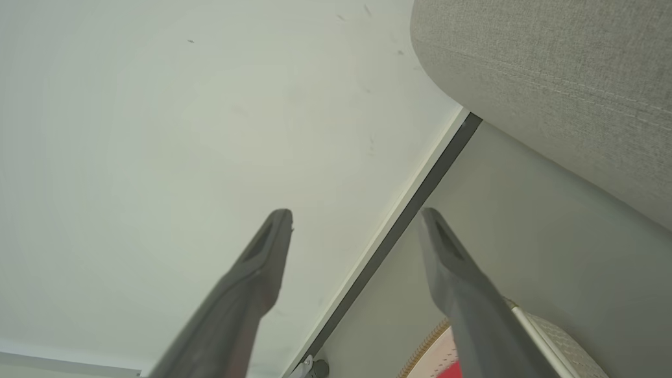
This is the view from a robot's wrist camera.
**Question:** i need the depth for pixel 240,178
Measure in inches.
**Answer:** 27.0

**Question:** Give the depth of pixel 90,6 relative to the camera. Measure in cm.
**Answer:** 50.8

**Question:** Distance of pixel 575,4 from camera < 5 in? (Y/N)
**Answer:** N

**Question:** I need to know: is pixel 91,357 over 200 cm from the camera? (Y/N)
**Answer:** N

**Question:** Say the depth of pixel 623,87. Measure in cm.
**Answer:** 15.6

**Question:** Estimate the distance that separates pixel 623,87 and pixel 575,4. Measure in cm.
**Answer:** 6.2

